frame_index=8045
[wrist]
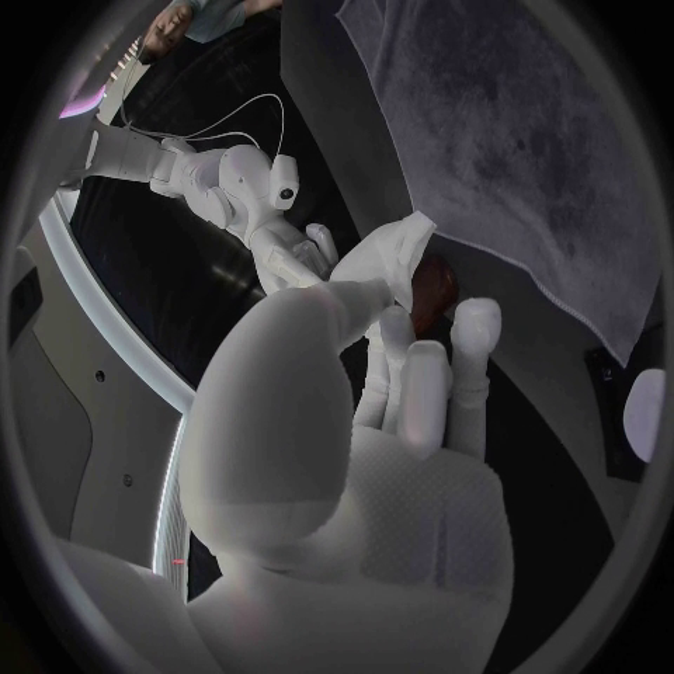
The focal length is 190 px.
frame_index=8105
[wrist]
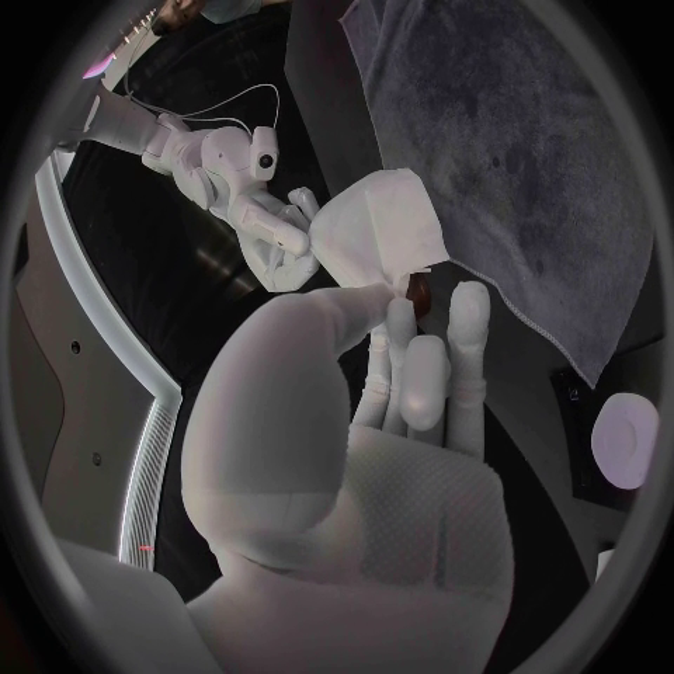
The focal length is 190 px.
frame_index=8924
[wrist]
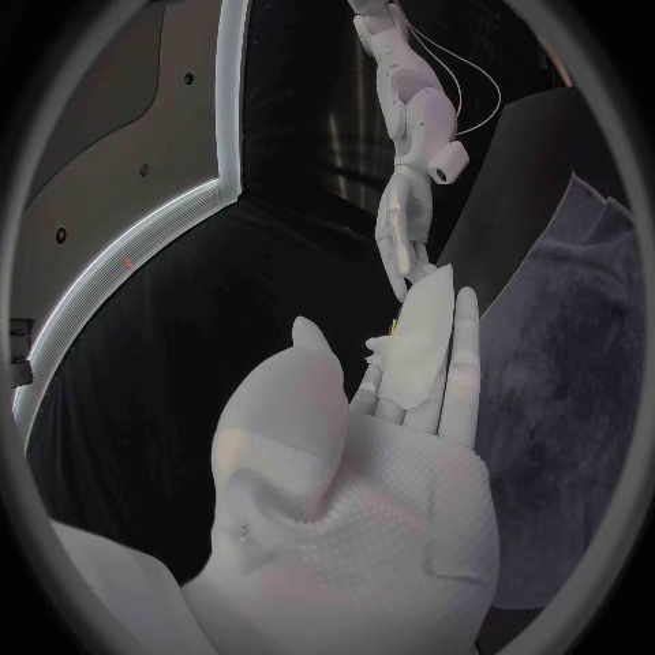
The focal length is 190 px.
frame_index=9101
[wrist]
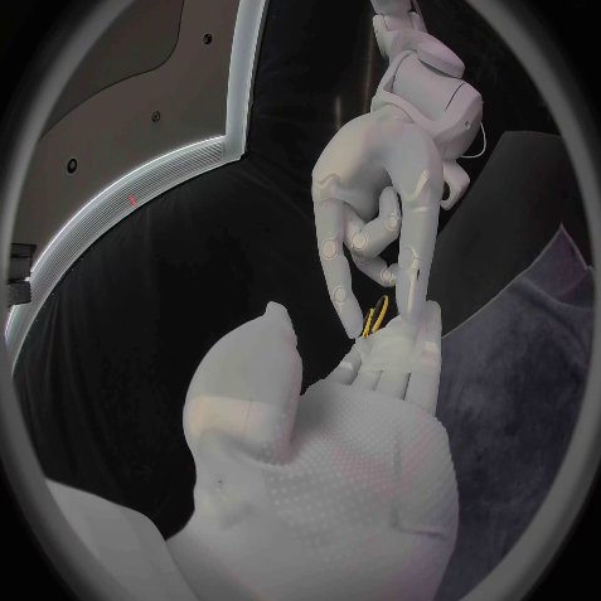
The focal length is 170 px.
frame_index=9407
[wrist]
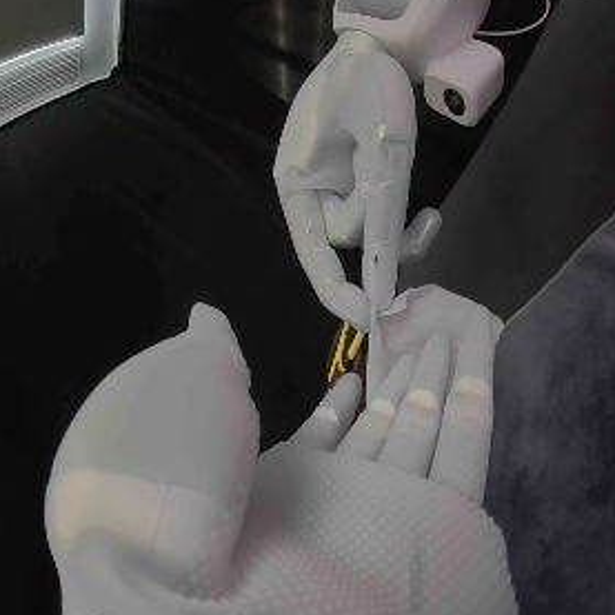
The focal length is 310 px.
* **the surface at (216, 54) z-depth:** 101 cm
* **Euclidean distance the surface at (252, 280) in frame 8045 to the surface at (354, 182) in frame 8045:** 84 cm
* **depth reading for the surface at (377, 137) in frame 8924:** 78 cm
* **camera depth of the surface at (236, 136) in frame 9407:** 116 cm
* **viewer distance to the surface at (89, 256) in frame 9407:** 72 cm
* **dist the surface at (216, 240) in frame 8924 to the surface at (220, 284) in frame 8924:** 34 cm
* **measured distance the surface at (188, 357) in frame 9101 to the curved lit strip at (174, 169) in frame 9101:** 110 cm
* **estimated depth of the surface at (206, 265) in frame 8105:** 93 cm
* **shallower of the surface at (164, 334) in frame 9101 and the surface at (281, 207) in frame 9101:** the surface at (164, 334) in frame 9101
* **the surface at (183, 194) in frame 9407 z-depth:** 95 cm
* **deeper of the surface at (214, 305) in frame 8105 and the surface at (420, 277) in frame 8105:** the surface at (214, 305) in frame 8105
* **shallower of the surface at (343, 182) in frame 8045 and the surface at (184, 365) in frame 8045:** the surface at (343, 182) in frame 8045
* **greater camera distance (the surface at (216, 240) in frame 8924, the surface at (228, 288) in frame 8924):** the surface at (216, 240) in frame 8924
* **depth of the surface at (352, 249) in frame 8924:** 117 cm
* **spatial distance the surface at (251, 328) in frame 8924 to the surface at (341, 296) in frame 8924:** 48 cm
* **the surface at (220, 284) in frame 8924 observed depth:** 88 cm
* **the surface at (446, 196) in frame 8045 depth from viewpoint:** 19 cm
